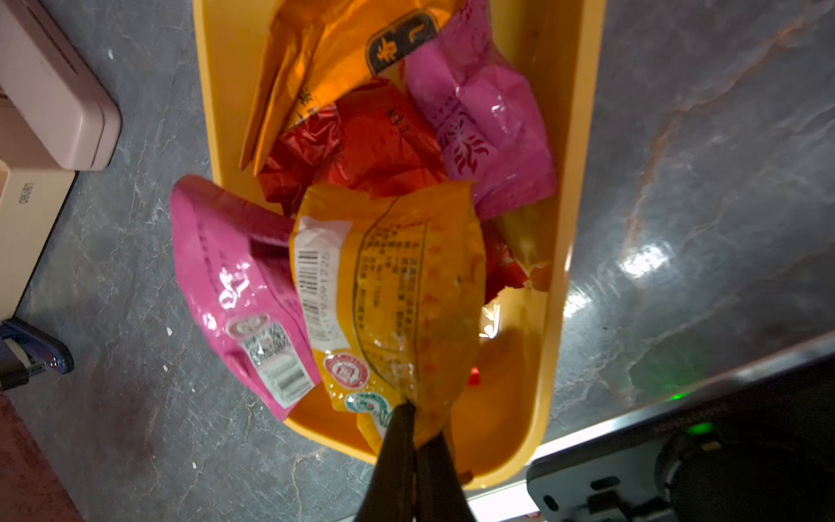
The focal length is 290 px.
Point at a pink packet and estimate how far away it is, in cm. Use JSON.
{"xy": [230, 236], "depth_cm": 9.7}
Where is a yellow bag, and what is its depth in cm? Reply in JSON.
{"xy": [387, 262], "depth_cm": 7.2}
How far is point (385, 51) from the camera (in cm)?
10.3
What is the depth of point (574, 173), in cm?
9.4
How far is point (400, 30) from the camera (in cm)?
10.1
